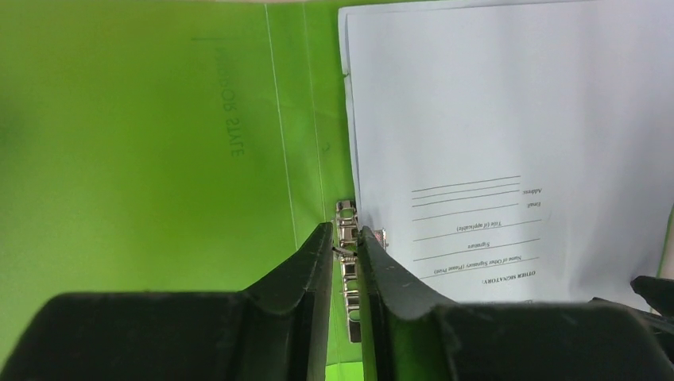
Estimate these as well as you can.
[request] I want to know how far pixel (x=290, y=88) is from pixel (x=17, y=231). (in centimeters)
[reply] 16.4
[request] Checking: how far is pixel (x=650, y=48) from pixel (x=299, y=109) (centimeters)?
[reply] 20.4
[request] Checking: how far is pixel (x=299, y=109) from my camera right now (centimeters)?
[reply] 18.0
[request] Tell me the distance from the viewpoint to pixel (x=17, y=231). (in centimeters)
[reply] 18.1
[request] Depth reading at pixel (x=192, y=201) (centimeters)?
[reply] 18.7
